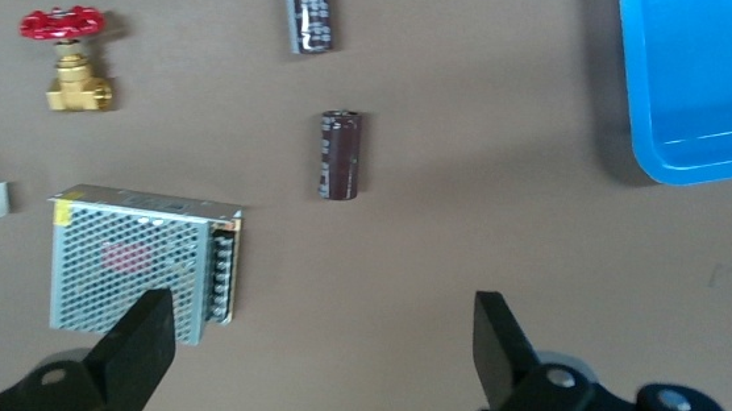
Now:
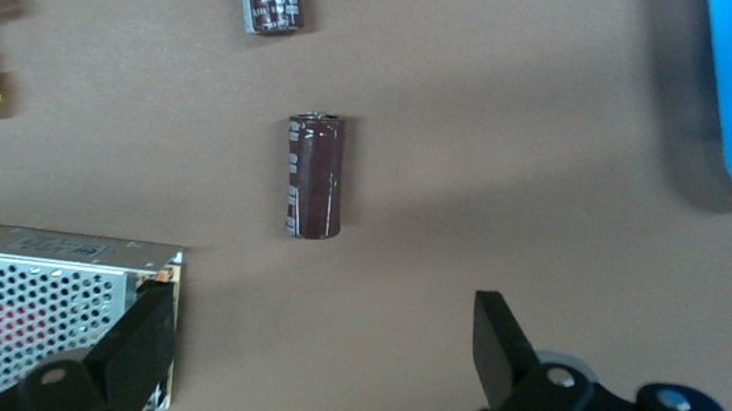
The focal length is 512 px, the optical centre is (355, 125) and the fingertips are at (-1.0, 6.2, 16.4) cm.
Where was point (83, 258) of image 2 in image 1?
[176, 211]
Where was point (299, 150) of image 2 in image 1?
[329, 137]
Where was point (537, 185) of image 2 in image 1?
[501, 161]
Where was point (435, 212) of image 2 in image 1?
[426, 182]
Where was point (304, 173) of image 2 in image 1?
[333, 153]
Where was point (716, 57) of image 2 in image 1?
[626, 57]
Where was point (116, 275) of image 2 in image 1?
[200, 223]
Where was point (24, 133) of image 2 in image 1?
[127, 121]
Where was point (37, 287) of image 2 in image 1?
[145, 231]
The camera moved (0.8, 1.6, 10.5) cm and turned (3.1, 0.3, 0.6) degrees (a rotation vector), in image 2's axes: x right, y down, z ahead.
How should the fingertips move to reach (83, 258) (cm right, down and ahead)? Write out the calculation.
Match in image 1: (176, 211)
Lens distortion: small
Corrected for the turn = (176, 211) rotated by (-3.1, -0.3, -0.6) degrees = (172, 242)
Shift in x = 172 - 83 = 89 px
Pixels from centre = 172 - 355 = -183 px
Depth = (focal length * move right - pixels from centre * move ahead) / shift = (512 * 0.8 - (-183) * 10.5) / 89 = (409.6 - (-1921.5)) / 89 = 2331.1 / 89 = 26.2 cm
Right of the camera: about -14.1 cm
Down from the camera: about 6.9 cm
From the fingertips = (right, down, depth) - fingertips = (-14.1, 6.9, 26.2) - (-1.0, 6.2, 16.4) = (-13.1, 0.7, 9.8) cm
If I closed now, would that point be between the fingertips? no
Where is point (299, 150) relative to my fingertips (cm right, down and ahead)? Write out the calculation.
Match in image 1: (329, 137)
Lens distortion: small
Corrected for the turn = (329, 137) rotated by (-3.1, -0.3, -0.6) degrees = (327, 165)
Shift in x = 327 - 299 = 28 px
Pixels from centre = 327 - 355 = -28 px
Depth = (focal length * move right - pixels from centre * move ahead) / shift = (512 * 0.8 - (-28) * 10.5) / 28 = (409.6 - (-294)) / 28 = 703.6 / 28 = 25.1 cm
Right of the camera = (x - centre x) * depth / focal length = (299 - 355) * 25.1 / 512 = -2.7 cm
Down from the camera = (y - centre y) * depth / focal length = (150 - 125) * 25.1 / 512 = 1.2 cm
From the fingertips = (right, down, depth) - fingertips = (-2.7, 1.2, 25.1) - (-1.0, 6.2, 16.4) = (-1.7, -5.0, 8.7) cm
If I closed now, would that point be between the fingertips? no
